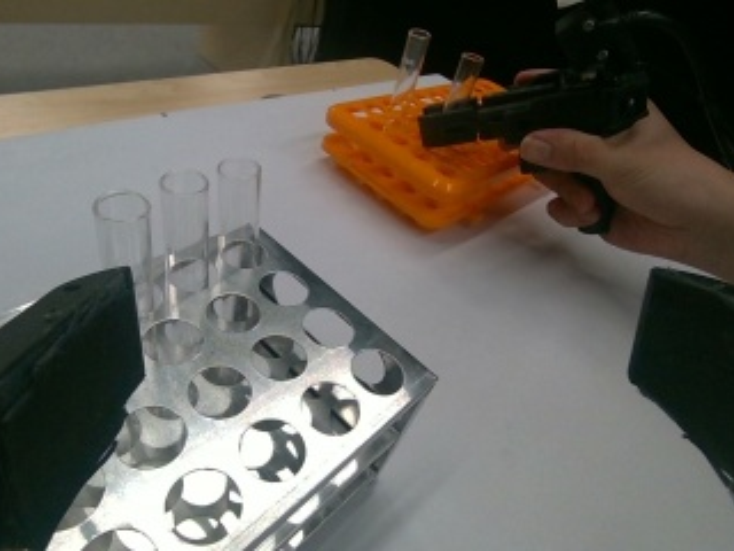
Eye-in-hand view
- Say the depth of the spot at pixel (205, 207).
- approx. 16 cm
- I'd like the distance from the camera to the spot at pixel (338, 132).
- approx. 38 cm
- How far off is the orange rack from whoever took this picture?
- approx. 35 cm
- Locate the metal rack and estimate the distance from the camera (centimeters).
- (306, 384), 15 cm
